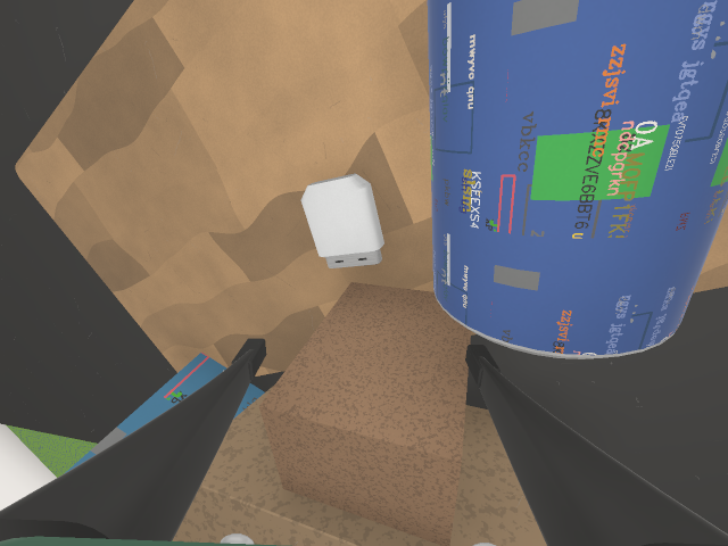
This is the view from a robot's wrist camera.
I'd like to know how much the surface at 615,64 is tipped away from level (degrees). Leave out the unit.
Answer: 3
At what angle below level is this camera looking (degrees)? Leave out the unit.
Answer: 56
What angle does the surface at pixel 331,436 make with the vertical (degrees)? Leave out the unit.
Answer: 90
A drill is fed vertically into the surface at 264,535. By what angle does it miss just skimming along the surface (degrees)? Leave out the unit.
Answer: 72
